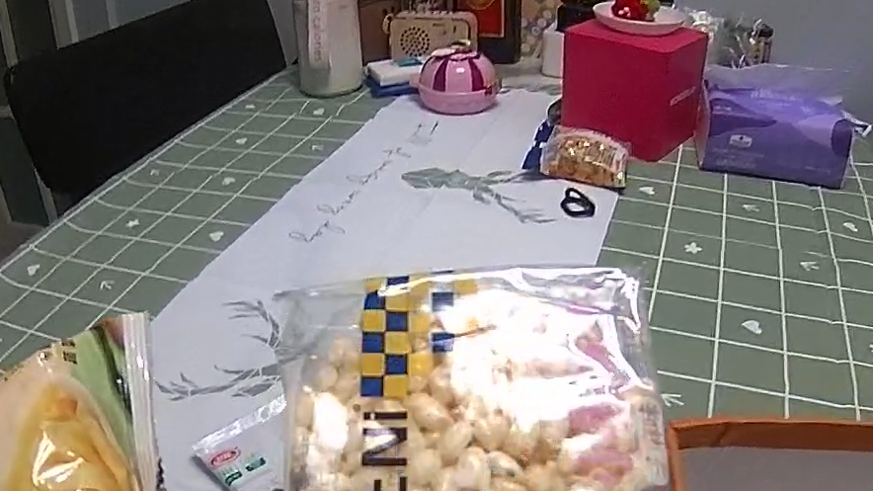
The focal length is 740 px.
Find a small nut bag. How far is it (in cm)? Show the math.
Location: (585, 155)
Edges: (543, 147), (627, 164)
Size in pixels = √((627 − 543)² + (164 − 147)²) = 86 px
Actual size ≈ 8.0 cm
Depth = focal length × actual size / size in pixels = 740 × 8.0 / 86 = 68.8 cm
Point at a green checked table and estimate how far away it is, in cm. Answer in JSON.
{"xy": [738, 279], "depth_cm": 55.4}
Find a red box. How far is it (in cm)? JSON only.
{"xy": [629, 91], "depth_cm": 69.3}
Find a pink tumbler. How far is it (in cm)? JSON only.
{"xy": [323, 2], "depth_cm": 79.2}
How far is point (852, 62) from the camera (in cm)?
85.9
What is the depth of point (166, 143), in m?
0.781
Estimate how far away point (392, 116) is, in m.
0.820
